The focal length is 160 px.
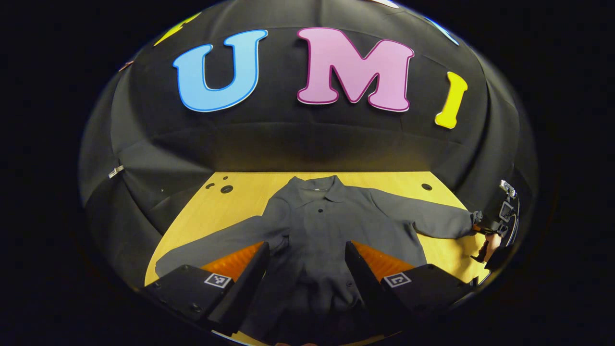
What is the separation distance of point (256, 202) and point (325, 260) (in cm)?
31.0

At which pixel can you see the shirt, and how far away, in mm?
[317, 226], 389 mm

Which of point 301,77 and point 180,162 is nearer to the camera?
point 301,77

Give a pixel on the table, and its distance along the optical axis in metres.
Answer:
(240, 192), 0.534 metres

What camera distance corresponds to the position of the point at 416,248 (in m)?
0.272

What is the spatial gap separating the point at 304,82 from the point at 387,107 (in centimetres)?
26.8

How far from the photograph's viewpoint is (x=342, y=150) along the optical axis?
53.7 centimetres

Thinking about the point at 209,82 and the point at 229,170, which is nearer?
the point at 209,82

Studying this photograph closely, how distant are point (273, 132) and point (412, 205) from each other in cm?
54.4

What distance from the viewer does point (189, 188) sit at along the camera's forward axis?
604 millimetres

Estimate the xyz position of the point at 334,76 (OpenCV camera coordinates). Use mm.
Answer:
(77, -315, 338)

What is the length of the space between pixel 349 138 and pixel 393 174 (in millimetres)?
308

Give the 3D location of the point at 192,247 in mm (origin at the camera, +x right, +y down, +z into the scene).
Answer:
(-313, 220, 292)

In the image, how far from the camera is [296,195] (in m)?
0.501

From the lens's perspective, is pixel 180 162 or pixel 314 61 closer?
pixel 314 61

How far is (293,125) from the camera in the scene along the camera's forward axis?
0.458m

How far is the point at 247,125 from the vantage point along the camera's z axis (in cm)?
45.0

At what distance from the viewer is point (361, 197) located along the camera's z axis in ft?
1.622

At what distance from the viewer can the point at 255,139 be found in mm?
495
